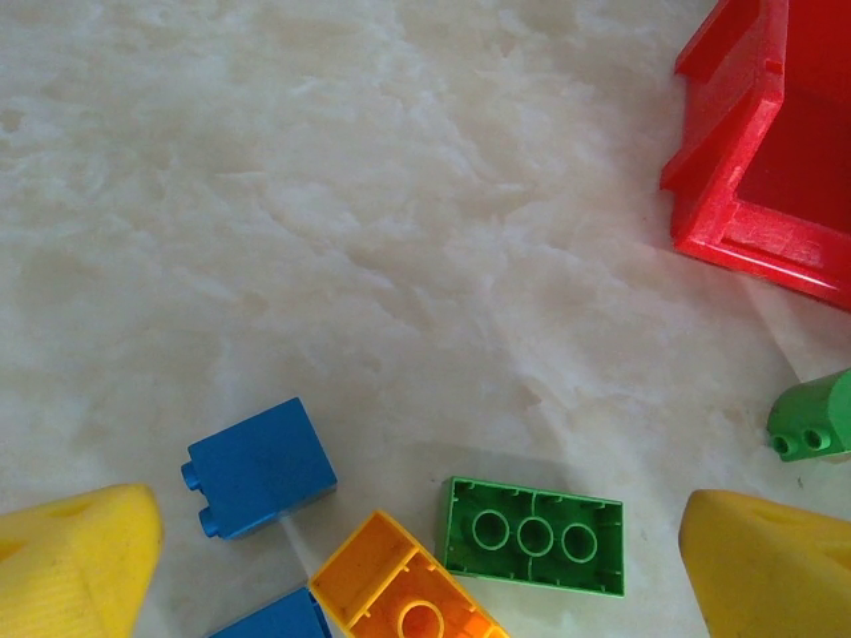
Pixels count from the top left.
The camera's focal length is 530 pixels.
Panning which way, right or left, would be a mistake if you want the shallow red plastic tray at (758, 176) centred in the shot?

Left

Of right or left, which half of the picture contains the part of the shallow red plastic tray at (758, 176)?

Right

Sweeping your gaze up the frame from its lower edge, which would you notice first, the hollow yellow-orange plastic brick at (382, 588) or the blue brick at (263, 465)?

The hollow yellow-orange plastic brick

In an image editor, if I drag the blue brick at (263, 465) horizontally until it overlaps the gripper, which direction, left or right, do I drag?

Right

